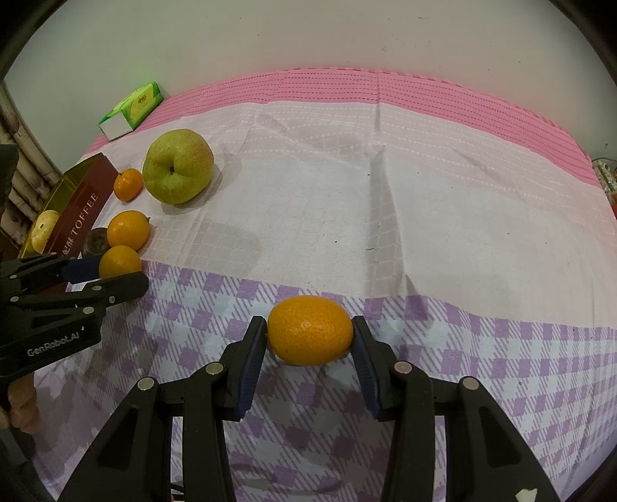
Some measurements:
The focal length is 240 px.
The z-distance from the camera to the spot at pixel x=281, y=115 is 237 millimeters.
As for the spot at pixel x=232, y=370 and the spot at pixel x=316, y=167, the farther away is the spot at pixel x=316, y=167.
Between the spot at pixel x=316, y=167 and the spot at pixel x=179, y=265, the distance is 132 millimeters.
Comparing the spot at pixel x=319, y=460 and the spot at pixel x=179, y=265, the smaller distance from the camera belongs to the spot at pixel x=319, y=460.
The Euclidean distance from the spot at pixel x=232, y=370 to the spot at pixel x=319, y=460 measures 75 millimeters.
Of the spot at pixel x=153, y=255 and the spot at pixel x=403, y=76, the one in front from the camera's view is the spot at pixel x=153, y=255.
